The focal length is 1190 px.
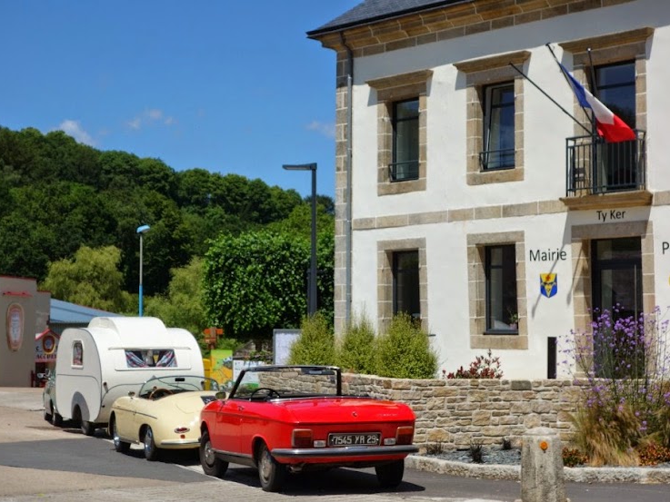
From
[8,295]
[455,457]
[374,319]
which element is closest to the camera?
[455,457]

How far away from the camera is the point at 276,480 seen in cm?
1385

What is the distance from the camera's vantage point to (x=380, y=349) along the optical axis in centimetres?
2170

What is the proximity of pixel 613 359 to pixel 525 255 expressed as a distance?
584cm

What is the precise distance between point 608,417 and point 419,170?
1036cm

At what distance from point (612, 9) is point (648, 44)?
42.3 inches

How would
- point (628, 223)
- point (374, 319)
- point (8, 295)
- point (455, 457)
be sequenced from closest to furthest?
1. point (455, 457)
2. point (628, 223)
3. point (374, 319)
4. point (8, 295)

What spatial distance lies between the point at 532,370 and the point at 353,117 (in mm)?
7411

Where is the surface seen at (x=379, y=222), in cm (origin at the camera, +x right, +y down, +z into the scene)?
(99, -62, 2626)

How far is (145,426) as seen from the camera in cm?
1852

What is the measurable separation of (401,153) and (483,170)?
2.43 metres

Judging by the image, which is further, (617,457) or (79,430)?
(79,430)

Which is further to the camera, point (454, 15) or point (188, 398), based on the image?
point (454, 15)

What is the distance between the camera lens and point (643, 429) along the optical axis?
16.0 metres

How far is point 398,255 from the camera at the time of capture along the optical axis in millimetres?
26375

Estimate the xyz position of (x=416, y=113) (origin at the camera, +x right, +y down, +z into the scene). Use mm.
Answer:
(1791, -3005, 25988)

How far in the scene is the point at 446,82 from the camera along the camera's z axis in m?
25.0

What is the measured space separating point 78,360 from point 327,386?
538 cm

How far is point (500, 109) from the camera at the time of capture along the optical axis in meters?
24.6

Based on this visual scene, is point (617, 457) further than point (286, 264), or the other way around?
point (286, 264)

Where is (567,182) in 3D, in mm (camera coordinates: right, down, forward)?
(4432, -1299, 22639)

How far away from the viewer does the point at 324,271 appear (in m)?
56.8

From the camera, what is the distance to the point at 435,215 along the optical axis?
2513cm
